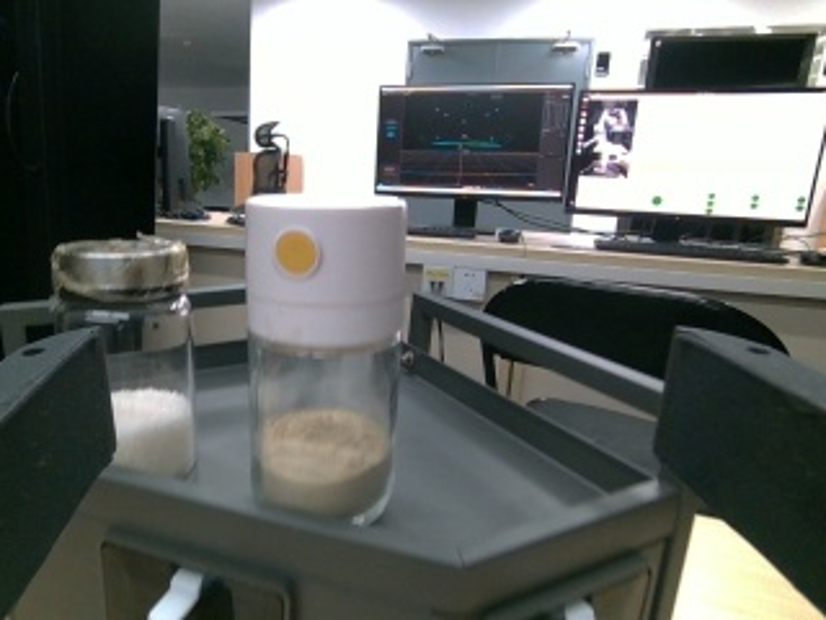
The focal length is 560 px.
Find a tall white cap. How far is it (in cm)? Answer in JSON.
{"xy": [329, 277], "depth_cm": 19.5}
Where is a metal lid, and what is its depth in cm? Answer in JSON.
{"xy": [122, 267], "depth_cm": 23.5}
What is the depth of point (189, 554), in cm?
20.6
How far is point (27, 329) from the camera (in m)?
0.325
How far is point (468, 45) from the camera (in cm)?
363.4
